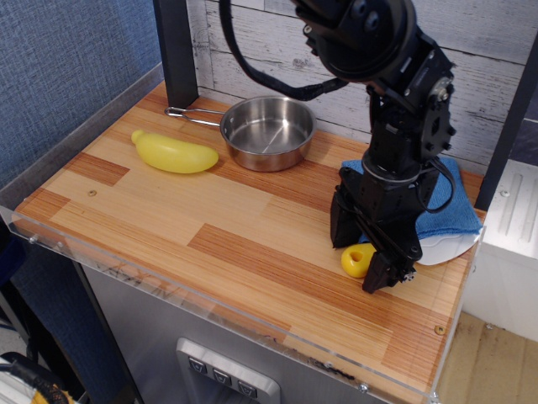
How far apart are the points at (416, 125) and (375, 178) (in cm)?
4.4
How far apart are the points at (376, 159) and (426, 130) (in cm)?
4.7
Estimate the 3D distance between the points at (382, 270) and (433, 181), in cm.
7.3
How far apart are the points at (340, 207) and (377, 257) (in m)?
0.06
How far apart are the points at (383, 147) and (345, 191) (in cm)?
8.2
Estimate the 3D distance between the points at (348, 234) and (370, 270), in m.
0.06
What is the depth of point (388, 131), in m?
0.33
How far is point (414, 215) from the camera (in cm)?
38.1
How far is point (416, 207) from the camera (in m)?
0.38
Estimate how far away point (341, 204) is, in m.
0.41
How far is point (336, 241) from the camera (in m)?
0.43
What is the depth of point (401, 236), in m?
0.36
